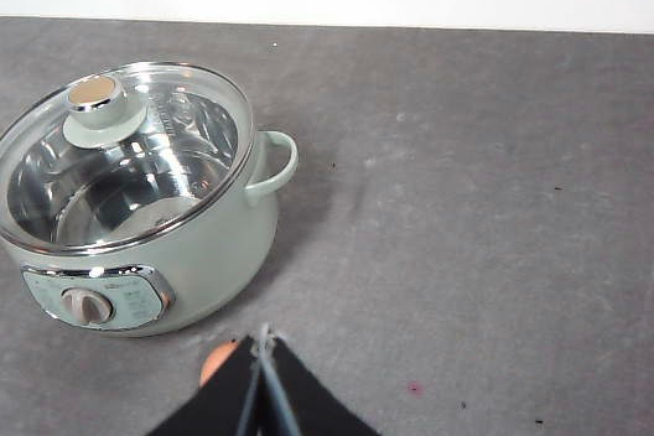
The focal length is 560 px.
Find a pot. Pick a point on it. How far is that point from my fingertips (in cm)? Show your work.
Where the fingertips would meet: at (267, 347), depth ≈ 13.4 cm
Pot: at (140, 243), depth ≈ 39.9 cm
Ahead = object depth - fingertip depth = 39.9 - 13.4 = 26.5 cm
Right of the fingertips ≈ -9.1 cm
Down from the fingertips ≈ -2.3 cm
Total distance = sqrt(ahead^2 + right^2 + down^2) = sqrt(26.5^2 + (-9.1)^2 + (-2.3)^2) = 28.1 cm
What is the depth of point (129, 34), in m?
0.869
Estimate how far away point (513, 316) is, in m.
0.457
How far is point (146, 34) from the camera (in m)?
0.860
